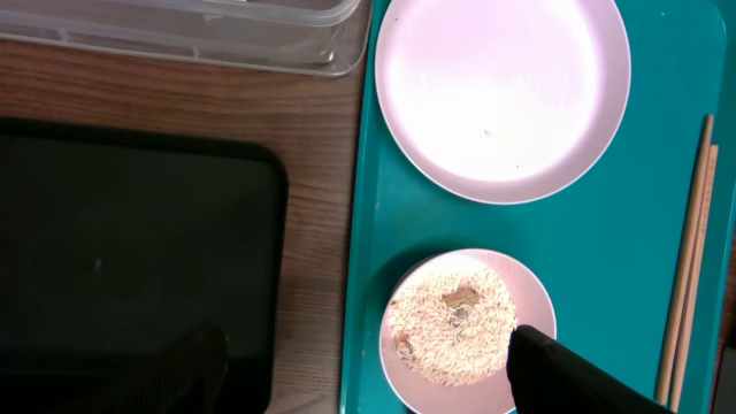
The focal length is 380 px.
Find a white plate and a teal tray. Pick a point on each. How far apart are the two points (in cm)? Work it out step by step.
White plate: pixel (504, 70), depth ≈ 27.7 cm
Teal tray: pixel (593, 236), depth ≈ 29.6 cm
Gap in the image plane ≈ 14.7 cm
Depth gap = 29.6 − 27.7 = 1.9 cm
Distance = √(gap in the image plane² + depth gap²) = √(14.7² + 1.9²) = 14.8 cm
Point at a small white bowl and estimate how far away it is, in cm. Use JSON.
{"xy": [484, 397], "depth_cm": 26.3}
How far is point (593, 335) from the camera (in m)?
0.30
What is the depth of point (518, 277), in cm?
26.3
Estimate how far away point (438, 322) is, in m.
0.27
